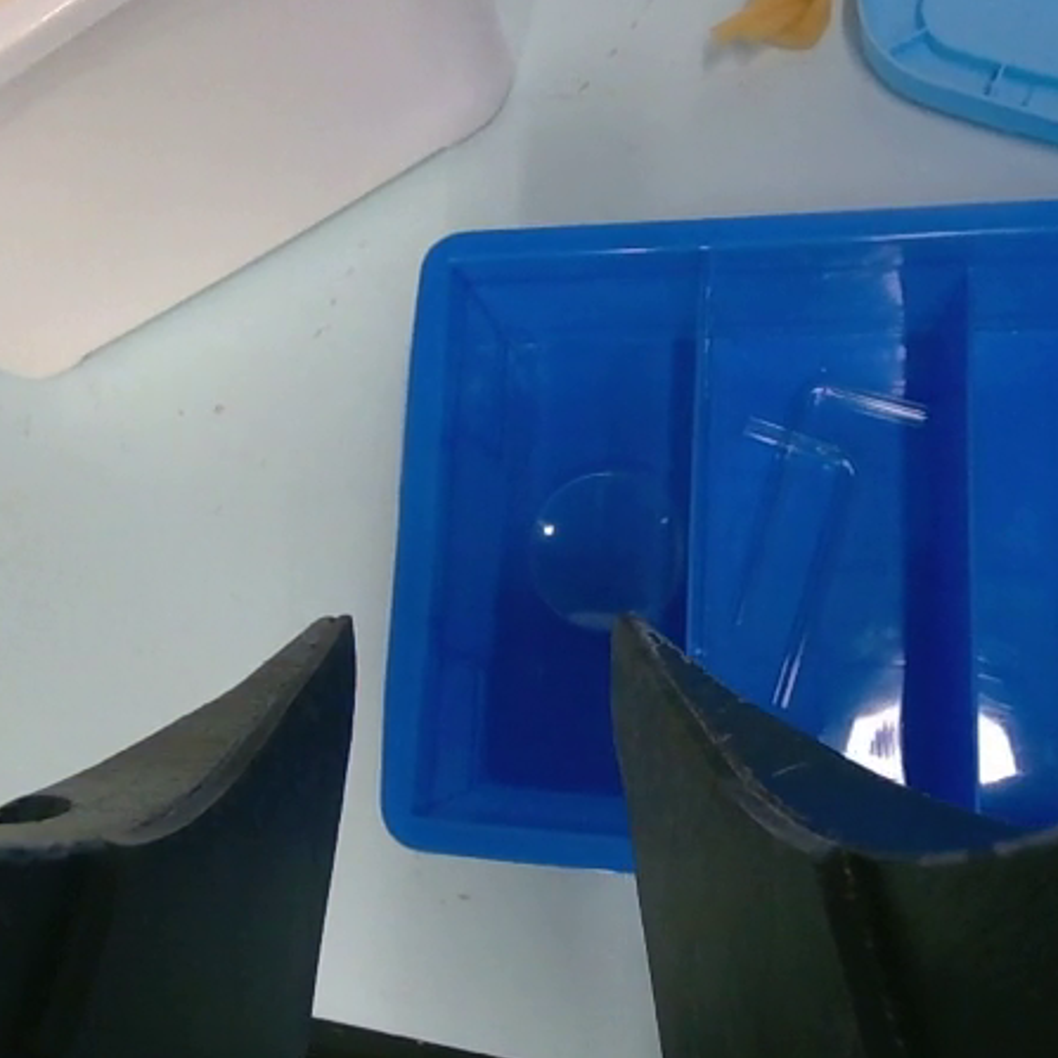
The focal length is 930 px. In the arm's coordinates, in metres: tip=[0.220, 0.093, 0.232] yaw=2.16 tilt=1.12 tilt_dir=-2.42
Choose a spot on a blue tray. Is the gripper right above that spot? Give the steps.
Blue tray: at (898, 462)
Where the gripper would land: (637, 687)
Error right in the image ≈ 0.098 m
Error up in the image ≈ 0.079 m
Image right, in the arm's axes = (cos(yaw), sin(yaw)) = (cos(2.16), sin(2.16)) = (-0.556, 0.831)
Image up, in the arm's axes = (-sin(yaw), cos(yaw)) = (-0.831, -0.556)
Move = error right × image right + error up × image up = 0.098 × (-0.556, 0.831) + 0.079 × (-0.831, -0.556) = (-0.120, 0.038) m
Target = tip + move = (0.220, 0.093) + (-0.120, 0.038) = (0.100, 0.131) m
Distance to move = √((-0.120)² + 0.038²) = 0.126 m
Lined up (within 0.02 m)? 0.126 ≥ 0.02, so no
